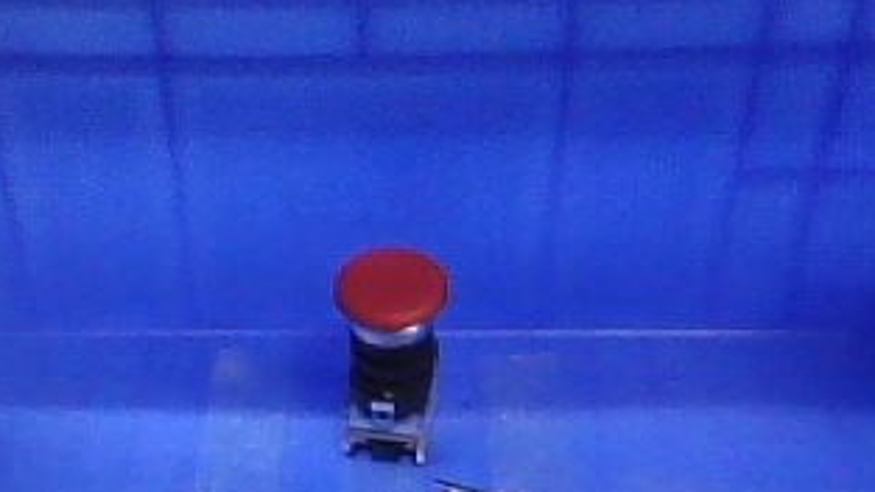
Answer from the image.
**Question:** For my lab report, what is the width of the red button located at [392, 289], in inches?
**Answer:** 1.5 in

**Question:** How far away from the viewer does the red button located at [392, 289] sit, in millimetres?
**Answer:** 459 mm

